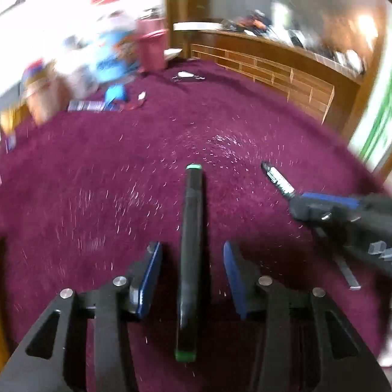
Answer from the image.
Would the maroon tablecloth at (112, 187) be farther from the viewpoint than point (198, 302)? yes
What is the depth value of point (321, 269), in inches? 5.2 inches
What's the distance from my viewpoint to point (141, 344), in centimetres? 8.5 centimetres
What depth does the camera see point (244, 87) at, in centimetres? 32.8 centimetres
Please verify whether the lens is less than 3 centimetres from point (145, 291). no
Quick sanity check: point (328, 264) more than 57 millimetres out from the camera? yes
